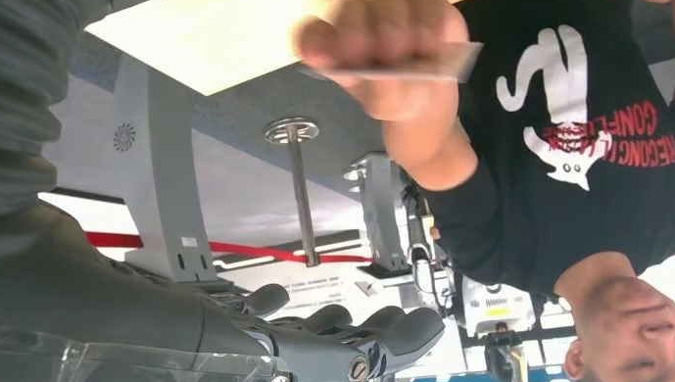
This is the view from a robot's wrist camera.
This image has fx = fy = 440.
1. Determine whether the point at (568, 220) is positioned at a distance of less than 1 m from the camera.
Yes.
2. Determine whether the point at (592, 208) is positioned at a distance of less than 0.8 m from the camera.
Yes.
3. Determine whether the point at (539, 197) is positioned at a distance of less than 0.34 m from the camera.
No.
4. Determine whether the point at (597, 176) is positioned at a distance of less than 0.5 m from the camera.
No.
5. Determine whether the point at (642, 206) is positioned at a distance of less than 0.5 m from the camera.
No.
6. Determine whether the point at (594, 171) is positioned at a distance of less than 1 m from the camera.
Yes.
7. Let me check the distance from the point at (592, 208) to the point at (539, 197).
Approximately 0.072 m.
